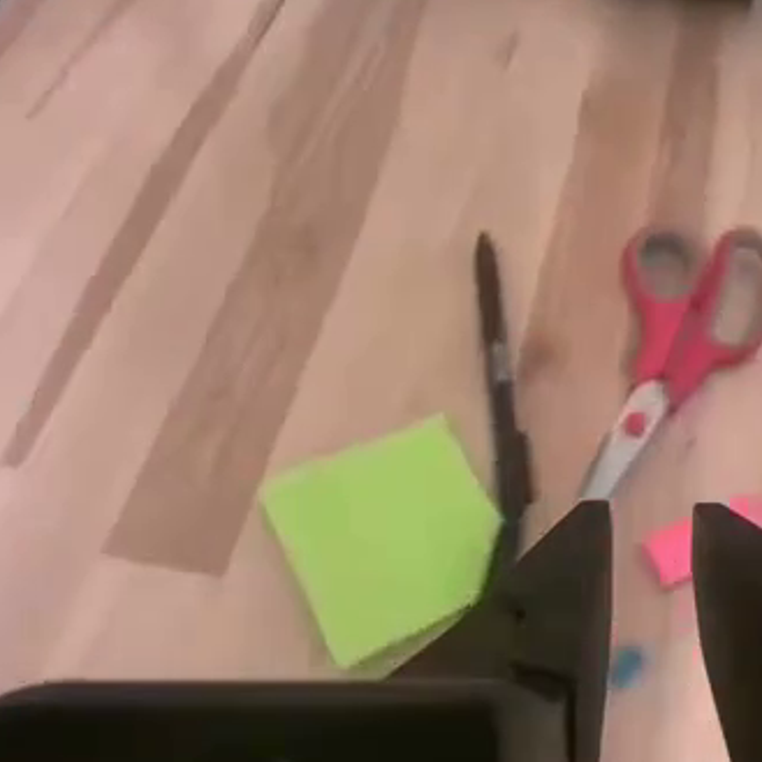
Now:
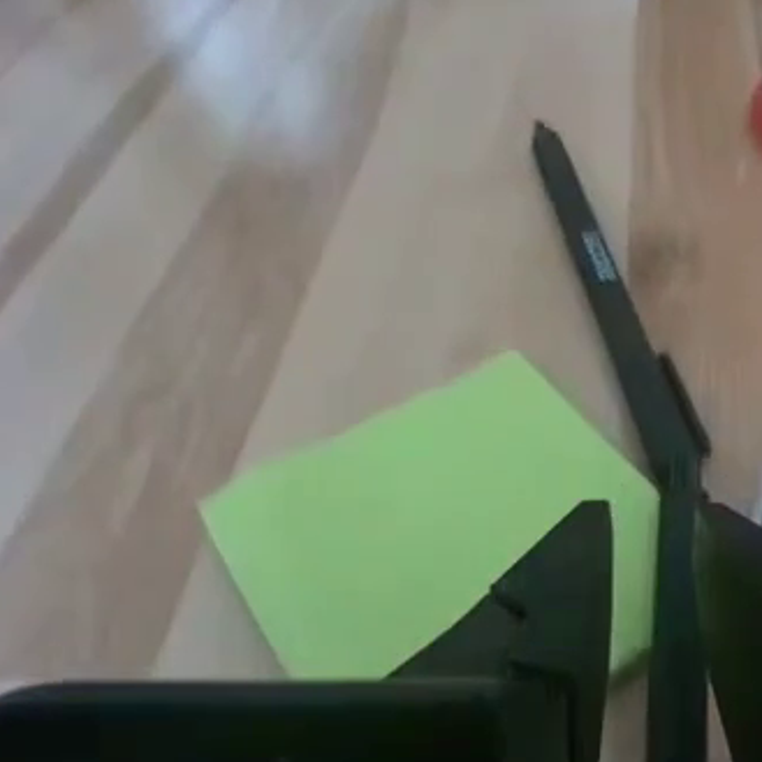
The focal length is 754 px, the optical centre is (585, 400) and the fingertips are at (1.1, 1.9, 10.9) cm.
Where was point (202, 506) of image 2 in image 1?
[260, 490]
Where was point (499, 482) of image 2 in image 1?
[418, 503]
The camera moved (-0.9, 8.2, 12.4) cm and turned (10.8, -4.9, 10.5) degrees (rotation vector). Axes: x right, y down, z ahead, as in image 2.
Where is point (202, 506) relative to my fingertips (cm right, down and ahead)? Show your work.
Match in image 1: (260, 490)
Lens distortion: small
Corrected for the turn = (260, 490) rotated by (-10.8, 4.9, -10.5) degrees = (355, 687)
Shift in y = 687 − 506 = 181 px
Pixels from centre = 687 − 400 = 287 px
Depth = (focal length × move down − pixels from centre × move ahead) ÷ shift = (754 × 8.2 − 287 × 12.4) ÷ 181 = (6182.8 − 3558.8) ÷ 181 = 2624 ÷ 181 = 14.5 cm
Right of the camera = (x − centre x) × depth ÷ focal length = (202 − 585) × 14.5 ÷ 754 = -7.4 cm
Down from the camera = (y − centre y) × depth ÷ focal length = (506 − 400) × 14.5 ÷ 754 = 2.0 cm
Offset = (right, down, depth) − fingertips = (-7.4, 2.0, 14.5) − (1.1, 1.9, 10.9) = (-8.5, 0.1, 3.6) cm
Would the fingertips close on that exact spot? no
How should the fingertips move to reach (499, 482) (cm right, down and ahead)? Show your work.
Match in image 1: (418, 503)
Lens distortion: small
Corrected for the turn = (418, 503) rotated by (-10.8, 4.9, -10.5) degrees = (513, 674)
Shift in y = 674 − 482 = 192 px
Pixels from centre = 674 − 400 = 274 px
Depth = (focal length × move down − pixels from centre × move ahead) ÷ shift = (754 × 8.2 − 274 × 12.4) ÷ 192 = (6182.8 − 3397.6) ÷ 192 = 2785.2 ÷ 192 = 14.5 cm
Right of the camera = (x − centre x) × depth ÷ focal length = (499 − 585) × 14.5 ÷ 754 = -1.7 cm
Down from the camera = (y − centre y) × depth ÷ focal length = (482 − 400) × 14.5 ÷ 754 = 1.6 cm
Offset = (right, down, depth) − fingertips = (-1.7, 1.6, 14.5) − (1.1, 1.9, 10.9) = (-2.8, -0.3, 3.6) cm
Would the fingertips close on that exact spot? no
